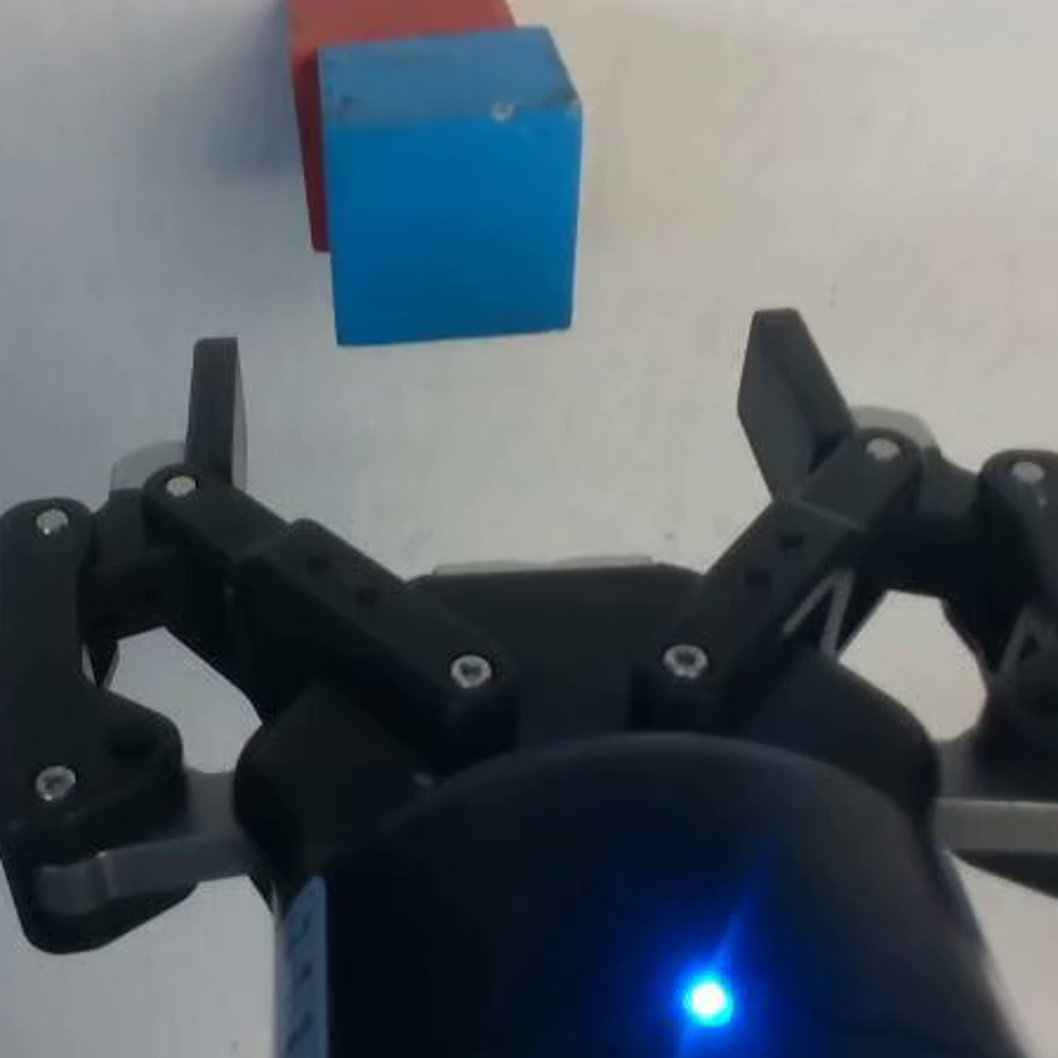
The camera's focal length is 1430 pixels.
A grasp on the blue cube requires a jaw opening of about 4.9 centimeters.
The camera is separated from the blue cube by 27.7 centimeters.
